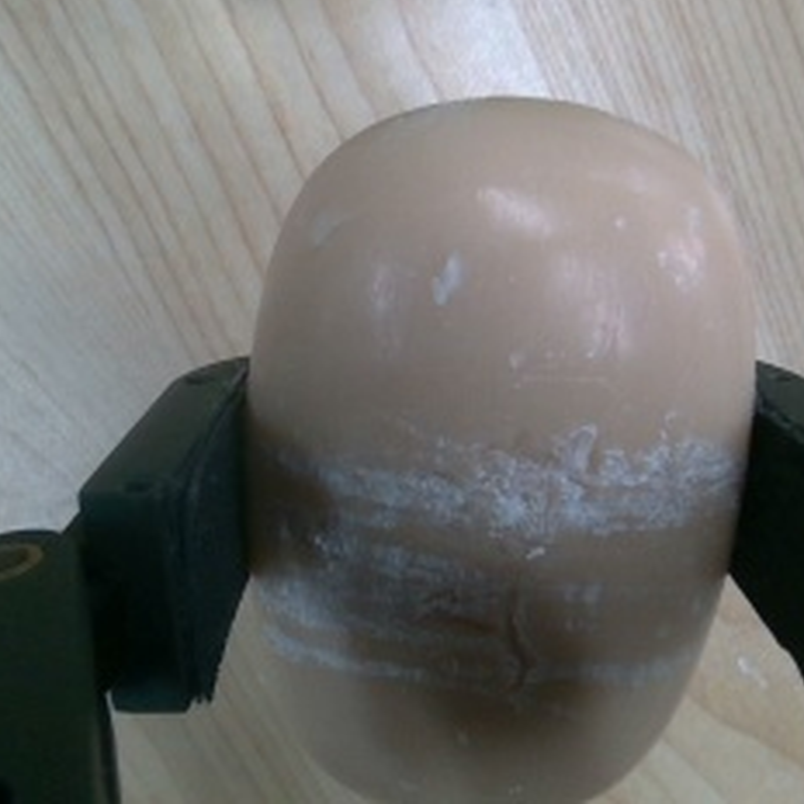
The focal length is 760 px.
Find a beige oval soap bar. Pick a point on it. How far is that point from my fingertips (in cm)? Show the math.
Where the fingertips would meet: pixel (498, 431), depth ≈ 11.2 cm
Beige oval soap bar: pixel (497, 427), depth ≈ 6.5 cm
Ahead = object depth - fingertip depth = 6.5 - 11.2 = -4.7 cm
Right of the fingertips ≈ -0.4 cm
Down from the fingertips ≈ -0.3 cm
Distance = √(ahead² + right² + down²) = √((-4.7)² + (-0.4)² + (-0.3)²) = 4.7 cm
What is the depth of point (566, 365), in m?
0.065
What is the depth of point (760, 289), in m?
0.151
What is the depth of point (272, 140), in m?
0.133
